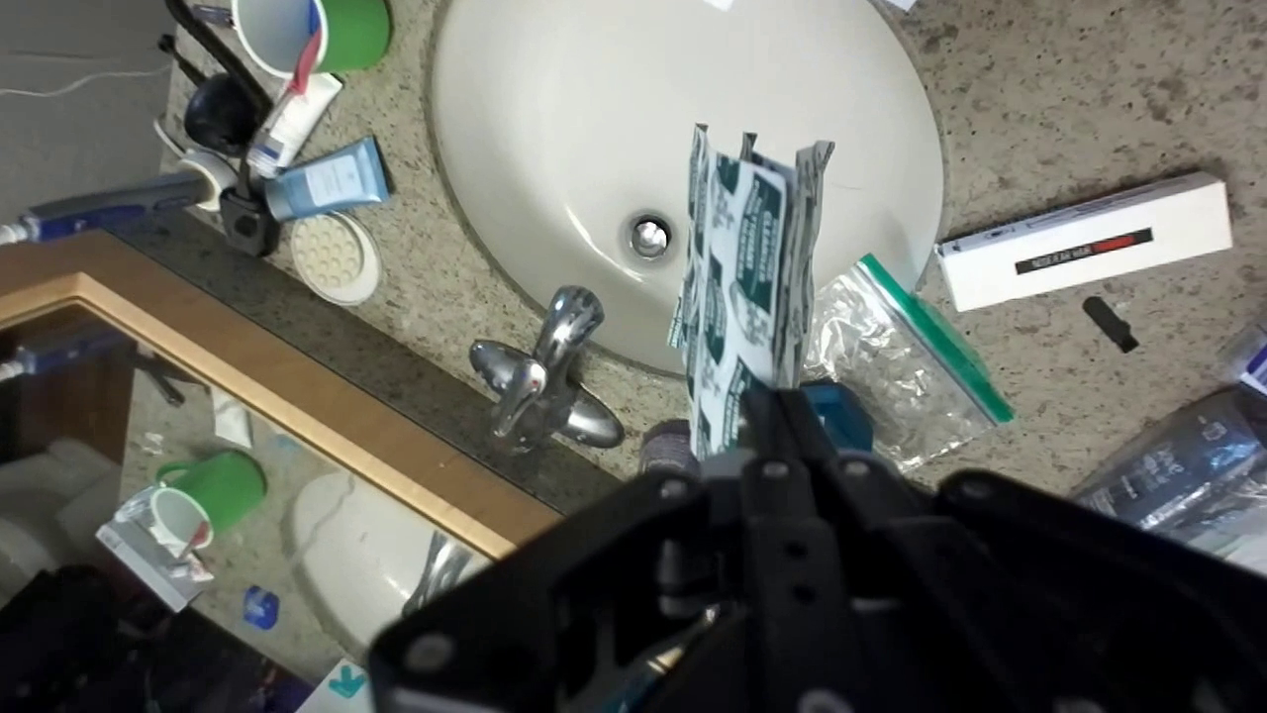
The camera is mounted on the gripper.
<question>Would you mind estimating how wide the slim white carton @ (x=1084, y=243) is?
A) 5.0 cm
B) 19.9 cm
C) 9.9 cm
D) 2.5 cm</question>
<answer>A</answer>
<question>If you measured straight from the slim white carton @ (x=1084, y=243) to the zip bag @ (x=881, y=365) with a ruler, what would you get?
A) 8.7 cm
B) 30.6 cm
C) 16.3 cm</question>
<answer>C</answer>
